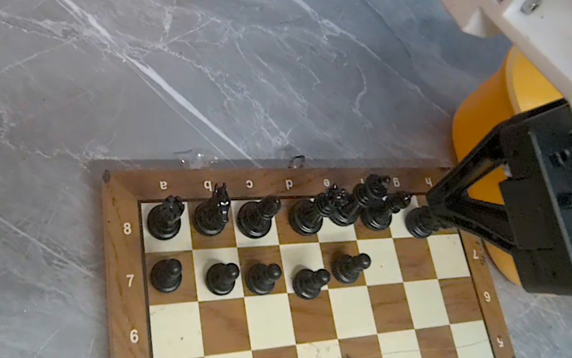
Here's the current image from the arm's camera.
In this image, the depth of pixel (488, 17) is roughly 23.4 cm.
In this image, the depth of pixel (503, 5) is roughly 22.6 cm.
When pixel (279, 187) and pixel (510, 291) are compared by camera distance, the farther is pixel (510, 291).
